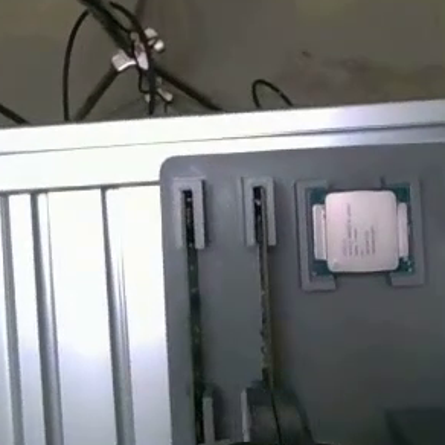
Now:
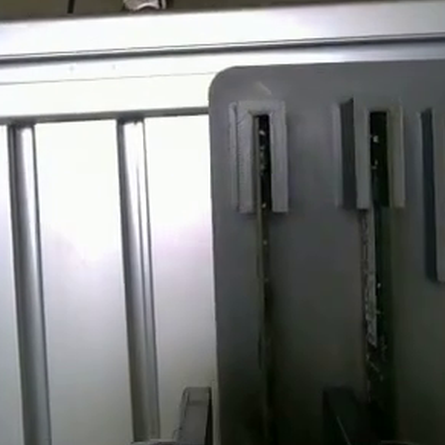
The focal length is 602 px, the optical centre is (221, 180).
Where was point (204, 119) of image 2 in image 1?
[157, 188]
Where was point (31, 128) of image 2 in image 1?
[45, 195]
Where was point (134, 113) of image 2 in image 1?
[112, 185]
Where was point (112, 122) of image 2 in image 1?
[98, 191]
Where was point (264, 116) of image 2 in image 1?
[188, 190]
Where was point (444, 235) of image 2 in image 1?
[305, 261]
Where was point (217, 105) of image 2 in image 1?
[164, 181]
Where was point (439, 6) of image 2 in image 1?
[305, 113]
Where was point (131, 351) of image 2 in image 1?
[111, 339]
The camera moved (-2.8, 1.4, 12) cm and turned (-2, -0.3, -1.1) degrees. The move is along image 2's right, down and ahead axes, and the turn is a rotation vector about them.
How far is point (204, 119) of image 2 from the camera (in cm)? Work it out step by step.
Match in image 1: (157, 188)
Lens distortion: small
Without the rotation = (157, 188) rotated by (2, 0.3, 1.1) degrees = (160, 166)
Shift in y = 166 − 119 = 47 px
Pixels from centre = 166 − 180 = -14 px
Depth = (focal length × move down − pixels from centre × move ahead) / shift = (602 × 1.4 − (-14) × 12) / 47 = (842.8 − (-168)) / 47 = 1010.8 / 47 = 21.5 cm
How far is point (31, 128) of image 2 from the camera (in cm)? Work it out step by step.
Match in image 1: (45, 195)
Lens distortion: small
Without the rotation = (45, 195) rotated by (2, 0.3, 1.1) degrees = (48, 171)
Shift in y = 171 − 128 = 43 px
Pixels from centre = 171 − 180 = -9 px
Depth = (focal length × move down − pixels from centre × move ahead) / shift = (602 × 1.4 − (-9) × 12) / 43 = (842.8 − (-108)) / 43 = 950.8 / 43 = 22.1 cm
